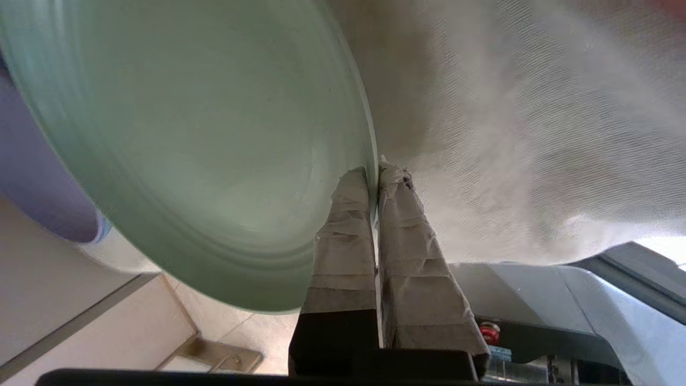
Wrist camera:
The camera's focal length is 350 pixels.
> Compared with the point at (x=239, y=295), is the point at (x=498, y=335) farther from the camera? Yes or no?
Yes.
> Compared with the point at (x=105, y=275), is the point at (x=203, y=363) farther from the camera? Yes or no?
Yes.
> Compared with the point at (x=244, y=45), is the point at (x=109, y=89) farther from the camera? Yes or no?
Yes.
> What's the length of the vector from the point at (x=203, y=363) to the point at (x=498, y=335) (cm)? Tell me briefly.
Roughly 139.7 centimeters in a straight line.
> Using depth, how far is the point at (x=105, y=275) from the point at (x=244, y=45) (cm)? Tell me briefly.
Close to 43.4 centimeters.
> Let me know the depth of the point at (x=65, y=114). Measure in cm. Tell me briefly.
Maybe 18.9 centimeters.
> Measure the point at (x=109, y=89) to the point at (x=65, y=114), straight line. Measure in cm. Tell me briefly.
2.8 centimeters or so.
